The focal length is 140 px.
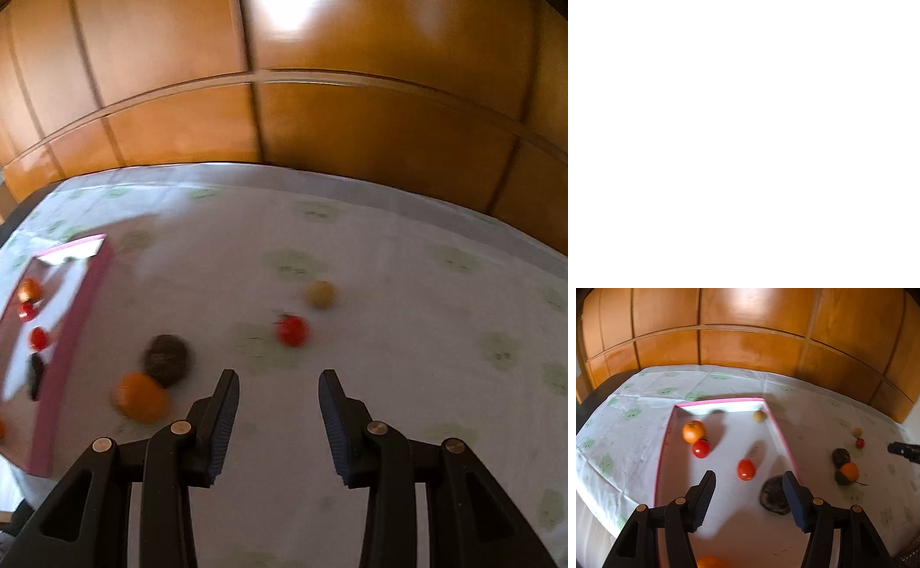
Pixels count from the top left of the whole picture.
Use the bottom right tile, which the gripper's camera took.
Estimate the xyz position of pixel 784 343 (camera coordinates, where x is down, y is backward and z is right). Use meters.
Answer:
(-0.287, -0.404, 0.122)

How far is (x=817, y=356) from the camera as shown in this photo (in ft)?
1.332

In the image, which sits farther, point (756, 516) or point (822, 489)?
point (822, 489)

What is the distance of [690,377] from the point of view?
39.7cm

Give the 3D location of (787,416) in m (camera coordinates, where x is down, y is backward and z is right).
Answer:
(-0.025, -0.304, 0.087)

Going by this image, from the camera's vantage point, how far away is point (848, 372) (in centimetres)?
41.0

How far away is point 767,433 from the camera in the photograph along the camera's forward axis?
10.07 inches

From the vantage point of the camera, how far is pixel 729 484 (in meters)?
0.182

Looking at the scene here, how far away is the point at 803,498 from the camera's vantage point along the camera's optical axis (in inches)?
2.96

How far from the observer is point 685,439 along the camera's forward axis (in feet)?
0.681

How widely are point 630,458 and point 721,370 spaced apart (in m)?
0.376

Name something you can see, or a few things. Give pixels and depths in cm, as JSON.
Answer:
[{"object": "pink-rimmed tray", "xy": [722, 402], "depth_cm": 27.5}, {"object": "small yellow fruit", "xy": [759, 415], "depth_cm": 26.5}, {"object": "dark fruit", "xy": [774, 496], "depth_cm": 15.0}, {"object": "wooden panelled wall", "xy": [749, 344], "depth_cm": 42.6}]

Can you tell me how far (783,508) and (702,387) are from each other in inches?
13.08

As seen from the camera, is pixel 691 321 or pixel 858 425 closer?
pixel 858 425

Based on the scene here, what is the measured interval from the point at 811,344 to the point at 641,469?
56.5 centimetres

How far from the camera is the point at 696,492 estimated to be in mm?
80

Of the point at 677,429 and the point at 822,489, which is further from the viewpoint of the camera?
the point at 677,429

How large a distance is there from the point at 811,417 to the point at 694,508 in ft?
1.052
